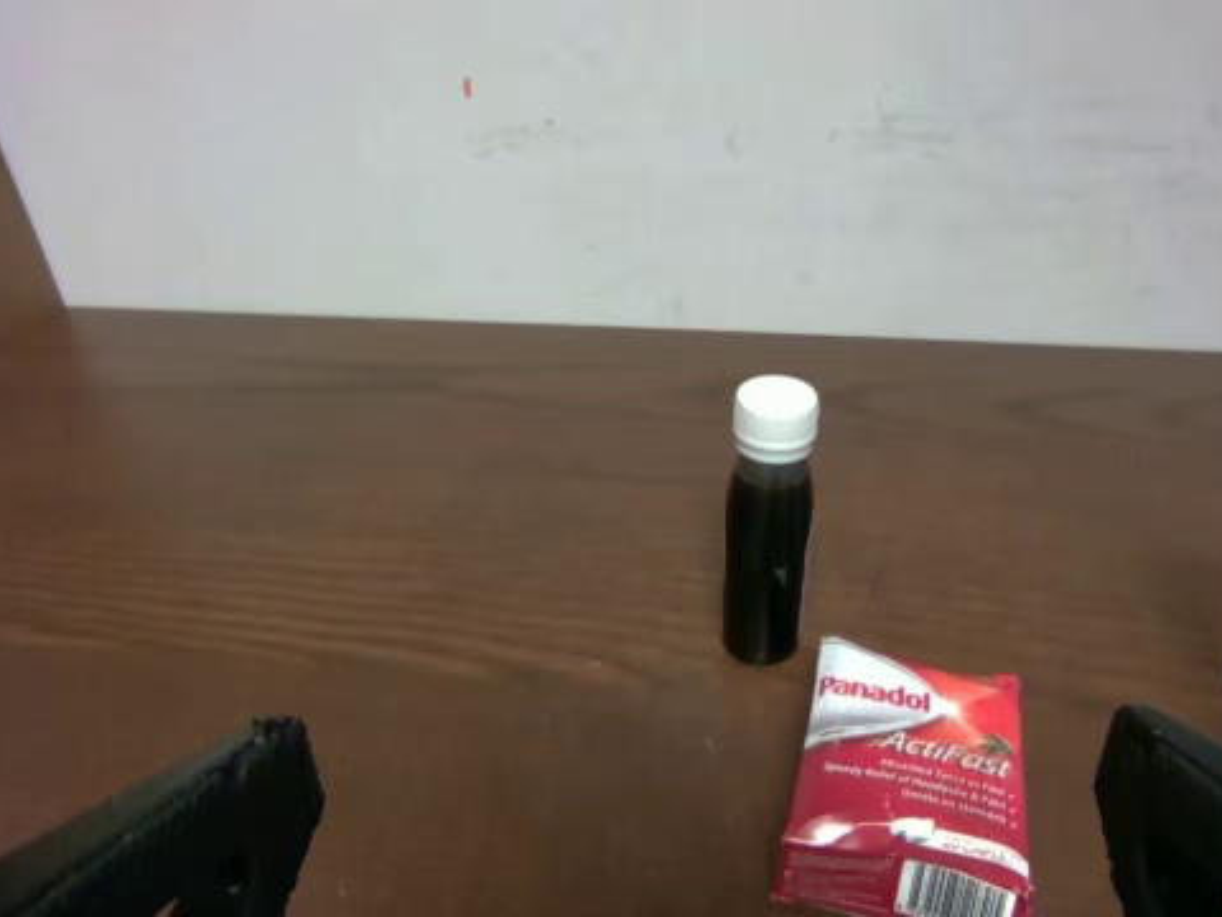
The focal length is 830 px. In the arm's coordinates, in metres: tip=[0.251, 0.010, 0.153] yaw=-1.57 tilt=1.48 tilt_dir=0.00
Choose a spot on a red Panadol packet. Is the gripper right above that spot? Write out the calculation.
Red Panadol packet: pixel (905, 836)
Going straight down, the gripper lands: below the picture
Offset right in the picture ~ 0.065 m
Offset up in the picture ~ 0.080 m
Picture right, in the arm's axes = (cos(yaw), sin(yaw)) = (cos(-1.57), sin(-1.57)) = (0.001, -1.000)
Picture up, in the arm's axes = (-sin(yaw), cos(yaw)) = (1.000, 0.001)
Move = offset right * picture right + offset up * picture up = 0.065 * (0.001, -1.000) + 0.080 * (1.000, 0.001) = (0.080, -0.065) m
Goal = tip + move = (0.251, 0.010) + (0.080, -0.065) = (0.331, -0.055) m
Length of the move = sqrt(0.080**2 + (-0.065)**2) = 0.103 m
Lined up (within 0.02 m)? 0.103 >= 0.02, so no
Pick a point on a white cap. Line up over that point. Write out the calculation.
White cap: pixel (775, 403)
Going straight down, the gripper lands: below the picture
Offset right in the picture ~ 0.031 m
Offset up in the picture ~ 0.192 m
Picture right, in the arm's axes = (cos(yaw), sin(yaw)) = (cos(-1.57), sin(-1.57)) = (0.001, -1.000)
Picture up, in the arm's axes = (-sin(yaw), cos(yaw)) = (1.000, 0.001)
Move = offset right * picture right + offset up * picture up = 0.031 * (0.001, -1.000) + 0.192 * (1.000, 0.001) = (0.192, -0.031) m
Goal = tip + move = (0.251, 0.010) + (0.192, -0.031) = (0.443, -0.021) m
Length of the move = sqrt(0.192**2 + (-0.031)**2) = 0.194 m
Lined up already (within 0.02 m)? 0.194 >= 0.02, so no
